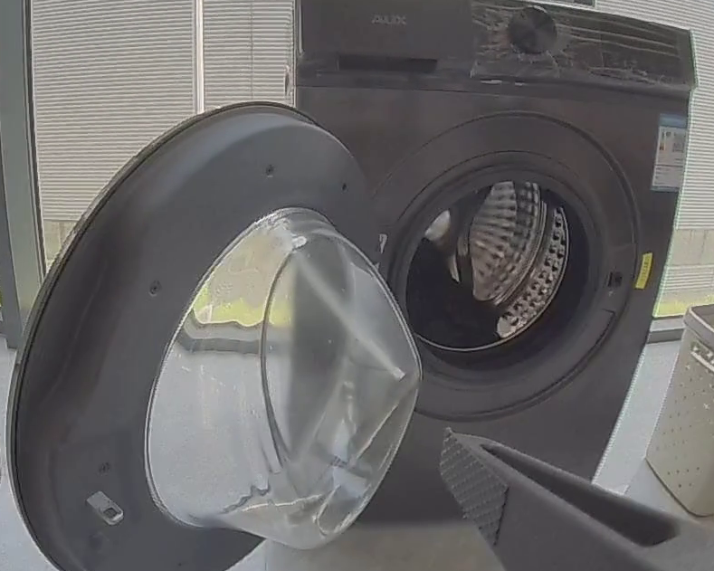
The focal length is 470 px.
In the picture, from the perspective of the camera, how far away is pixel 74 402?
231 mm

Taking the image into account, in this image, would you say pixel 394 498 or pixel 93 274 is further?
pixel 394 498

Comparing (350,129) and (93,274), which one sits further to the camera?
(350,129)

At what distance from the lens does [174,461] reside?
0.304m

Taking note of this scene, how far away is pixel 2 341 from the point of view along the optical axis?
114.4 cm

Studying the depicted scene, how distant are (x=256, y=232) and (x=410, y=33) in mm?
341

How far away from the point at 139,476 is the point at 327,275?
0.207 m

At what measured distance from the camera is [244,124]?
1.005 ft

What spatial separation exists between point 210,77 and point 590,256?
3.067 ft

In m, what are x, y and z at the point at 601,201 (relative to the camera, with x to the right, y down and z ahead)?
(0.351, -0.107, 0.658)

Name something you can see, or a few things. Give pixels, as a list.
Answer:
- machine (502, 220)

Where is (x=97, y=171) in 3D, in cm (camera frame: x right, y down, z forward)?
(-69.4, -30.1, 111.0)

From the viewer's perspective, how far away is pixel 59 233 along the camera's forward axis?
45.32 inches

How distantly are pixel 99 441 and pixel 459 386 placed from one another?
56.7 cm

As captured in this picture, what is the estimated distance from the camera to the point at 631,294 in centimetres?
72.2

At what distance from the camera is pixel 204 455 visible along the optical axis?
0.312m

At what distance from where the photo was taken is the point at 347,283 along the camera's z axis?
1.332ft

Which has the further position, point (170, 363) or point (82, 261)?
point (170, 363)
